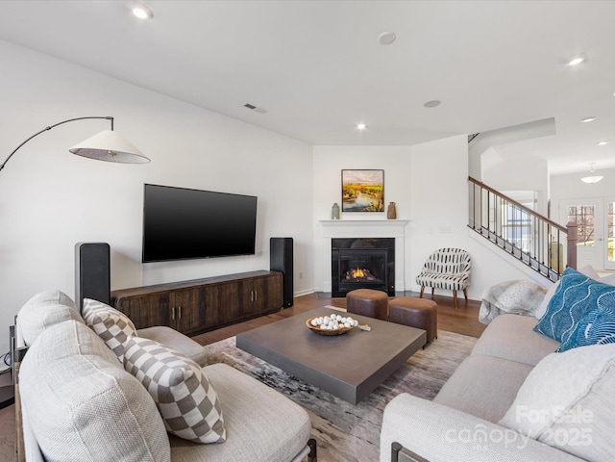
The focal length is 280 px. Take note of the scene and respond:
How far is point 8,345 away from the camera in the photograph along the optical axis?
2.45m

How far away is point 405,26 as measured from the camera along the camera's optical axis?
2229 millimetres

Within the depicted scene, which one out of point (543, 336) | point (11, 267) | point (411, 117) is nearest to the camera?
point (543, 336)

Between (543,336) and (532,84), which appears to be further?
(532,84)

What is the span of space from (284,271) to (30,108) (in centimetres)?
325

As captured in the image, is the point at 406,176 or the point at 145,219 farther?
the point at 406,176

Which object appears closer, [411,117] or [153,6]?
[153,6]

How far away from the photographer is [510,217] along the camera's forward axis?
751 cm

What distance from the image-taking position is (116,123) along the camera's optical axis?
305 cm

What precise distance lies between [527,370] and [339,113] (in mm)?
3436

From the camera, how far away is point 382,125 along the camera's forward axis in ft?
14.3

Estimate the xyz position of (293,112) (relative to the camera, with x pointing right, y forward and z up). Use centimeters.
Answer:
(-19, 389, 163)

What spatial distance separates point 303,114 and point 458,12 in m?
2.21

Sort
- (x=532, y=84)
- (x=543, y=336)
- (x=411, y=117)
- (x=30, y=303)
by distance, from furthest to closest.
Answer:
(x=411, y=117) > (x=532, y=84) > (x=543, y=336) > (x=30, y=303)

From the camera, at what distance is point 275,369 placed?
2.40 metres

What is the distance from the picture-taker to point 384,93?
3.35 metres

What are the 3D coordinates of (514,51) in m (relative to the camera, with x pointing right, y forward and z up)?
(1.86, 2.54, 1.61)

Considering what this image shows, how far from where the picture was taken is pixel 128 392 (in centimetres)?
72

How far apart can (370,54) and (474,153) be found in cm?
390

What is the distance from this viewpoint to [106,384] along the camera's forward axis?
2.27 ft

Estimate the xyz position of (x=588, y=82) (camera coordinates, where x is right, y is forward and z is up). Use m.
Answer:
(3.04, 3.06, 1.61)

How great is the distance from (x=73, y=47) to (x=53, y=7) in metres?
0.51

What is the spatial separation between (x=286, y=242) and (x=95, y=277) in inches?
93.9
